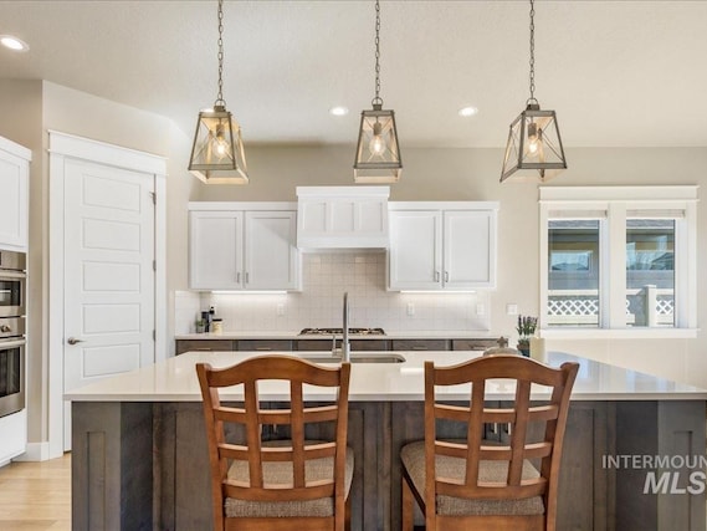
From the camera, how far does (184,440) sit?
1.87 meters

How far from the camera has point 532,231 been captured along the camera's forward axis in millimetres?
4726

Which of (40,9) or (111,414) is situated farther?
(40,9)

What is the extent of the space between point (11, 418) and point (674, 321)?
20.3ft

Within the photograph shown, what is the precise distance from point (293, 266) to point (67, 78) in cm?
238

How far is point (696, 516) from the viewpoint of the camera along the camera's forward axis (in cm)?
166

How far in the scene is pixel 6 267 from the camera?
3043mm

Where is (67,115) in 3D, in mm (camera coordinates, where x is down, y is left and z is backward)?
(-1188, 2255, -3465)

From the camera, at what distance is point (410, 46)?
2.83 meters

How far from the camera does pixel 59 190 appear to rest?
3.40m

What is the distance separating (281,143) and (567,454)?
3905 millimetres

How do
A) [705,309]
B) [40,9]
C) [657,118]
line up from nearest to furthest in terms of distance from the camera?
1. [40,9]
2. [657,118]
3. [705,309]

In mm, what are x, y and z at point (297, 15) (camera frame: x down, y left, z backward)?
(-1442, 322, -2519)

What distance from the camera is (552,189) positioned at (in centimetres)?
470

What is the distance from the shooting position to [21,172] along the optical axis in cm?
322

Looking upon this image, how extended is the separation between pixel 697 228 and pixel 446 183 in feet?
9.12

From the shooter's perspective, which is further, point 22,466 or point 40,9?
point 22,466

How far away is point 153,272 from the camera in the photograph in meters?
3.95

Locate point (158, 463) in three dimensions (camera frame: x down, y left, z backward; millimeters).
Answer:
(842, 831, -1867)

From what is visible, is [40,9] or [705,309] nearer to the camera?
[40,9]

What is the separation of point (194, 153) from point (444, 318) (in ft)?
10.8

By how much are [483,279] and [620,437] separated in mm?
2577

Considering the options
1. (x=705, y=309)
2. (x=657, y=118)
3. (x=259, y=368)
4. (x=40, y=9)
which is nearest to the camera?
(x=259, y=368)
